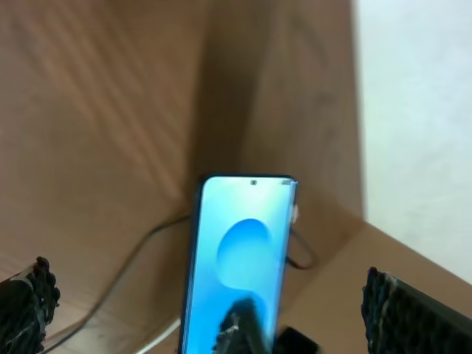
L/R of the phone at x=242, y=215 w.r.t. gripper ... Right.
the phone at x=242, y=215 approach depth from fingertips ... 3.5 in.
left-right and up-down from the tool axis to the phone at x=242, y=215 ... Right: 0.7 in, down: 1.2 in.
